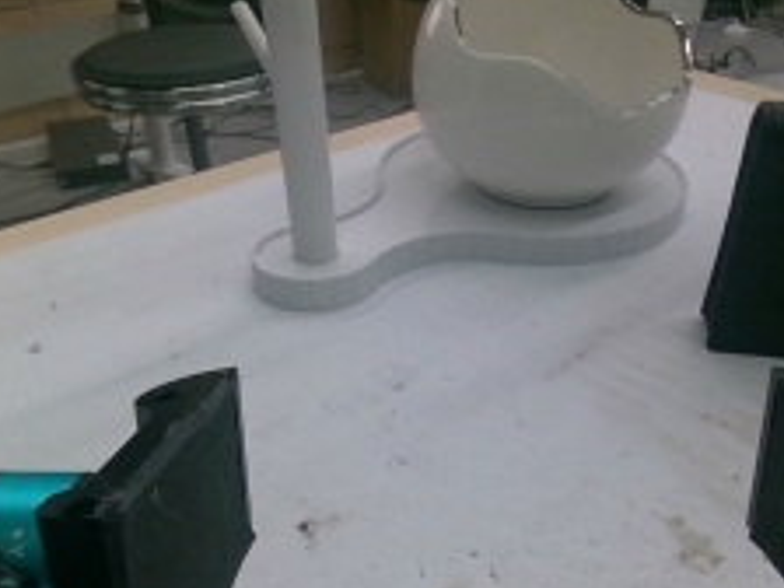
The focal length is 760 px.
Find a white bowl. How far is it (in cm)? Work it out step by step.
Pixel: (551, 120)
Edges: (414, 98), (684, 98)
Size in pixels = 684 - 414 = 270 px
True size ≈ 12.4 cm
Depth = focal length × true size / size in pixels = 760 × 12.4 / 270 = 34.9 cm
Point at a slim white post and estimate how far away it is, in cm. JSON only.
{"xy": [292, 54], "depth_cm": 28.5}
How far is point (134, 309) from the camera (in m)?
0.330
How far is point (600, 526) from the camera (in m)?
0.234
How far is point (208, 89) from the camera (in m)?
1.034
